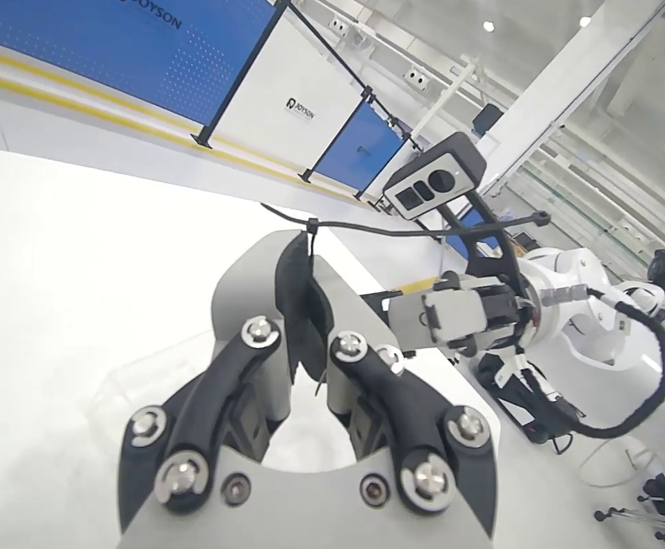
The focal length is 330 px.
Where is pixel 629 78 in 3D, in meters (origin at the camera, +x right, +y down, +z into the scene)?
(3.601, -2.356, 3.848)

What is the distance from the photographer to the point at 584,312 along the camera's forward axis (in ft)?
0.886

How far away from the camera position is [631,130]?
14.324ft

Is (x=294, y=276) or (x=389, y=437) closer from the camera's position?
(x=389, y=437)

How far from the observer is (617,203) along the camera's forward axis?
185.04 inches

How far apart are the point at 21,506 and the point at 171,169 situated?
206.4cm

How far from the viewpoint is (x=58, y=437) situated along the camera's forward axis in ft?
0.586

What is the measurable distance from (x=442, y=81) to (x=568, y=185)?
2.453 metres

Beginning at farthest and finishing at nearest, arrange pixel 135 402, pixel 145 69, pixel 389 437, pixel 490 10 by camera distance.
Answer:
pixel 490 10
pixel 145 69
pixel 135 402
pixel 389 437

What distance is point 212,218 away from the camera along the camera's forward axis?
1.570 ft

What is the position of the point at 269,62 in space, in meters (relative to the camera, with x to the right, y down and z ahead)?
(-0.467, -1.590, 2.345)

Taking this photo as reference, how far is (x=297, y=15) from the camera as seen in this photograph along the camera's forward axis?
2153 millimetres

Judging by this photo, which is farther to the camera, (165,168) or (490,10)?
(490,10)

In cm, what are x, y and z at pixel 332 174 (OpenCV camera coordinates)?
(0.6, -123.9, 408.3)

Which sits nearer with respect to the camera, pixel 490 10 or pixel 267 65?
pixel 267 65

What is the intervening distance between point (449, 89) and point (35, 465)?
226.40 inches

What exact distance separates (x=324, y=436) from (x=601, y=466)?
11.666 feet

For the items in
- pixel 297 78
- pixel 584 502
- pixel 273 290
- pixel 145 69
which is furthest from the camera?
pixel 297 78

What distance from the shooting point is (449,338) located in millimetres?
194

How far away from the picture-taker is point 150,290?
0.999ft

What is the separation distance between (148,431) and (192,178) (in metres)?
2.194

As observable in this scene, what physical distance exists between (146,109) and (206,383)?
8.120 feet

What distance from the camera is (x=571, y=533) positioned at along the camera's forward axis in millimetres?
1828
